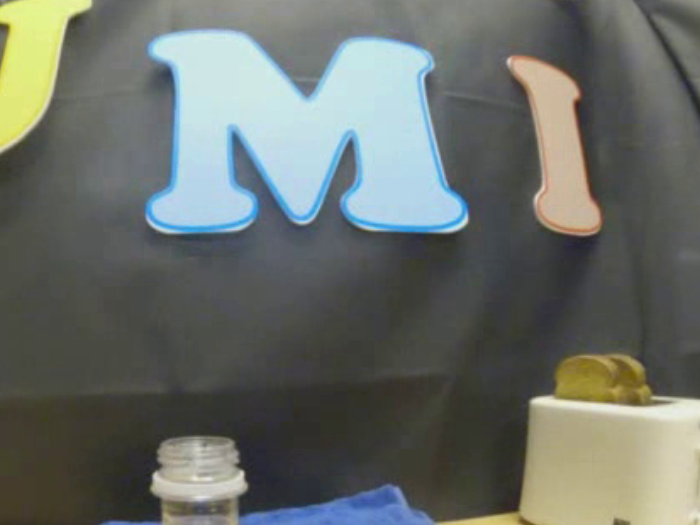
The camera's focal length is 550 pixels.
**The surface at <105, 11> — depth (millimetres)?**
Maybe 630 mm.

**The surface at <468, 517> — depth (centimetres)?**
Estimated at 61.5 cm.

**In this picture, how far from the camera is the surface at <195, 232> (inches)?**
It's roughly 22.8 in from the lens.

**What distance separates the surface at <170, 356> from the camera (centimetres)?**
Its depth is about 54.4 cm.

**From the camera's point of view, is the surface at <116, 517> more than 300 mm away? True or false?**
True.

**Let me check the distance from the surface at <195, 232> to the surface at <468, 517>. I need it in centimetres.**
Close to 52.0 cm.

